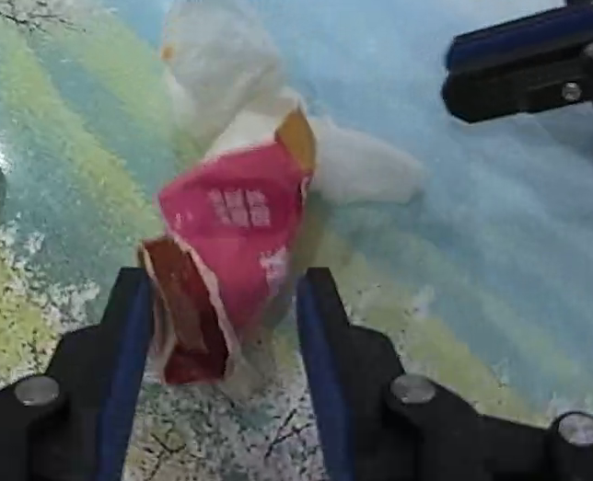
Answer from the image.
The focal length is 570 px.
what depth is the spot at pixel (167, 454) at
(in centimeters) 14
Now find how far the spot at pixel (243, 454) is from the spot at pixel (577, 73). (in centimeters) 13
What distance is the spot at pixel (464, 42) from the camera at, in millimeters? 160
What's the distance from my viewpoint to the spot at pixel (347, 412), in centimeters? 9
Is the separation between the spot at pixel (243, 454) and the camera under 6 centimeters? No
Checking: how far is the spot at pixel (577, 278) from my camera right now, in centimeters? 17
